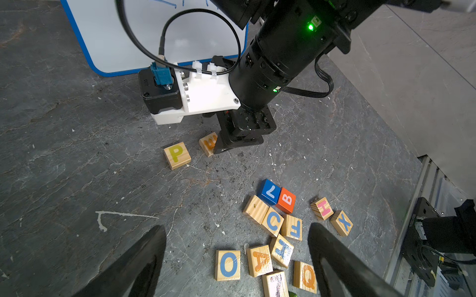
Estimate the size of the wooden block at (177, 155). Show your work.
Actual size ~ 3.0 cm
Opposite edges: (167, 160), (187, 151)
Apparent size = sqrt((187 - 167)**2 + (160 - 151)**2) = 22 px
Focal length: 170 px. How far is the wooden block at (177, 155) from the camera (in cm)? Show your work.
Distance = focal length * actual size / apparent size = 170 * 3.0 / 22 = 23.2 cm
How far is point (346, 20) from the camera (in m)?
0.113
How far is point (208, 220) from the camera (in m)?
0.235
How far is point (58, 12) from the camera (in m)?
0.289
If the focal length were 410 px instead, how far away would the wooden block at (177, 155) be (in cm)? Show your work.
Distance = focal length * actual size / apparent size = 410 * 3.0 / 22 = 55.9 cm
